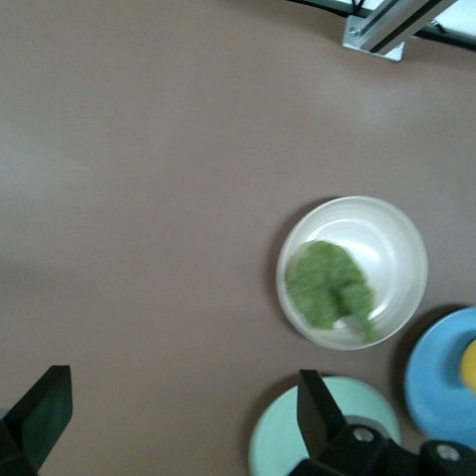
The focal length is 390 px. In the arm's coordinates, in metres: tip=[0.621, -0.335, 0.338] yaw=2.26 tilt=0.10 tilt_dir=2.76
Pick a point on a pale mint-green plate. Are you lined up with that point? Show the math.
Pale mint-green plate: pixel (278, 448)
Going straight down, the gripper lands at: (178, 281)
Gap right in the picture ≈ 0.127 m
Gap up in the picture ≈ -0.230 m
Picture right, in the arm's axes = (cos(yaw), sin(yaw)) = (cos(2.26), sin(2.26)) = (-0.636, 0.772)
Picture up, in the arm's axes = (-sin(yaw), cos(yaw)) = (-0.772, -0.636)
Move = gap right * picture right + gap up * picture up = 0.127 * (-0.636, 0.772) + (-0.230) * (-0.772, -0.636) = (0.097, 0.244) m
Goal = tip + move = (0.621, -0.335) + (0.097, 0.244) = (0.718, -0.091) m
Distance to move = sqrt(0.097^2 + 0.244^2) = 0.263 m
Lined up (within 0.02 m)? 0.263 >= 0.02, so no
